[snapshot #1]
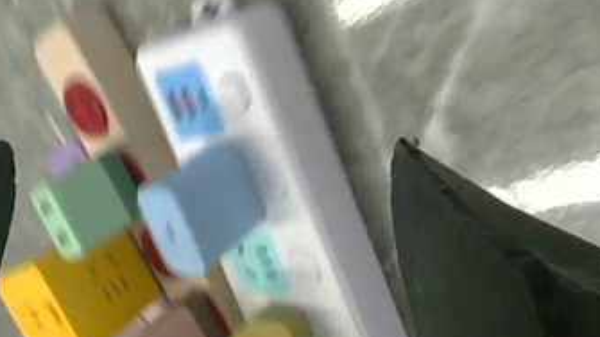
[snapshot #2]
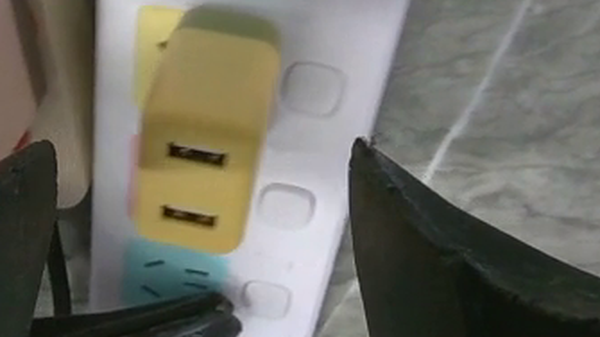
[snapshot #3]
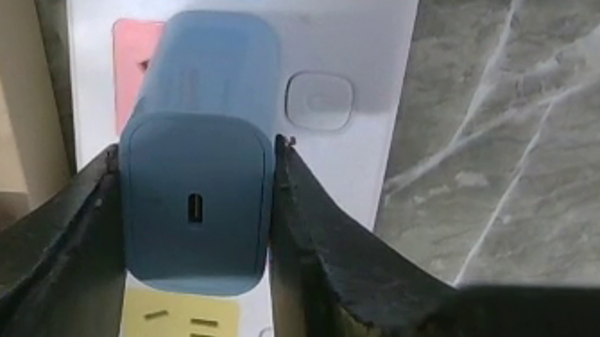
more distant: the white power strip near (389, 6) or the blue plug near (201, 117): the white power strip
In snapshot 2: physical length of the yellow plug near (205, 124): 0.057 m
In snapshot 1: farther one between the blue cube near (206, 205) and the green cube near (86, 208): the green cube
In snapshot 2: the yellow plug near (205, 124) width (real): 0.025 m
